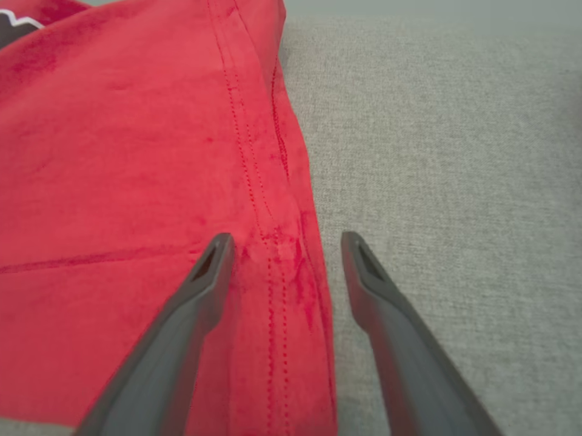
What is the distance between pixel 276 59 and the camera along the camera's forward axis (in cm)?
18.1

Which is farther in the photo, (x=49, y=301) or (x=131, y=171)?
(x=131, y=171)

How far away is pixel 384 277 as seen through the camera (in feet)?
0.285

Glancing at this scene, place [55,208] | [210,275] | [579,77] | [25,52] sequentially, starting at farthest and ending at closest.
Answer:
1. [579,77]
2. [25,52]
3. [55,208]
4. [210,275]

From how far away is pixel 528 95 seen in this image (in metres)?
0.171

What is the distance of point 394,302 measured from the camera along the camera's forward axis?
7.7cm

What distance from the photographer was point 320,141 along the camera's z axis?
14.9 centimetres

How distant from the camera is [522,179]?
0.448 feet

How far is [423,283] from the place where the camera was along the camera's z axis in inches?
4.35

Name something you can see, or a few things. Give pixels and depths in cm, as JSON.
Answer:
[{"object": "red cloth", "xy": [70, 212], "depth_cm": 11.7}, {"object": "stitched hem", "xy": [276, 279], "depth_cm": 10.6}]

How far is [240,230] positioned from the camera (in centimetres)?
11.6

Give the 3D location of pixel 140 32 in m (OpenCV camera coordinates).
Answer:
(-0.084, -0.104, 0.159)

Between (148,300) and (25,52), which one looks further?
(25,52)

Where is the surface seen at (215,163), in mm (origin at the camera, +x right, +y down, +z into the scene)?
(-33, -24, 131)

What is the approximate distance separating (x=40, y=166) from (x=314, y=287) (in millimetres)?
129

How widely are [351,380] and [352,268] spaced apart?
3.6 centimetres

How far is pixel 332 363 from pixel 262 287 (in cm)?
3.3

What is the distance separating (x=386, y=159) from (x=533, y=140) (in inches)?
3.03
